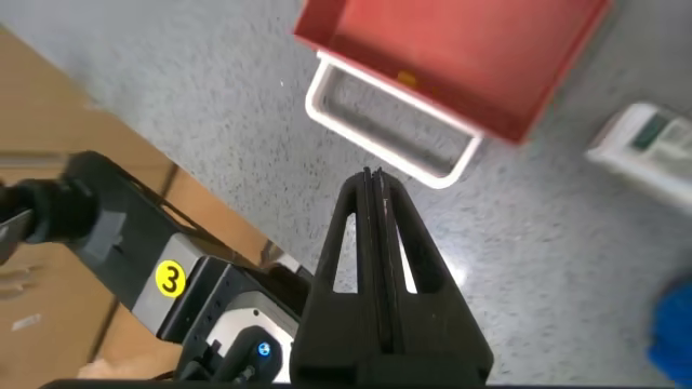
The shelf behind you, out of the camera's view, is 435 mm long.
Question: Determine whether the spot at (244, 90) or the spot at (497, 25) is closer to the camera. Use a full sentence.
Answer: Comparing the spot at (244, 90) with the spot at (497, 25), the nearer to the camera is the spot at (497, 25).

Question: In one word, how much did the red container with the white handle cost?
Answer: Unknown

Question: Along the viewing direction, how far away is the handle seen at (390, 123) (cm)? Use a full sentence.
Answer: Looking through the camera, the handle seen at (390, 123) is about 32.4cm away.

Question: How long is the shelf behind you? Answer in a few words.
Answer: 435 mm long

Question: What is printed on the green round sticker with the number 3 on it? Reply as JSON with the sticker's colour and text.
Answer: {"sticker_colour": "yellow, not green", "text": "3"}

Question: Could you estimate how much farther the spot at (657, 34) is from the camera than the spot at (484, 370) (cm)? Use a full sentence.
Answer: Behind the spot at (484, 370), at a greater camera distance, sits the spot at (657, 34), by 18.0cm.

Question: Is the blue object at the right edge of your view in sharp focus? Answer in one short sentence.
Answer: No, the blue object at the right edge is blurry.

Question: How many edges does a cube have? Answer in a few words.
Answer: Twelve edges

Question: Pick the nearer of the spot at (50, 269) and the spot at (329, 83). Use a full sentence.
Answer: When the spot at (50, 269) and the spot at (329, 83) are compared by distance to the camera, the closer is the spot at (329, 83).

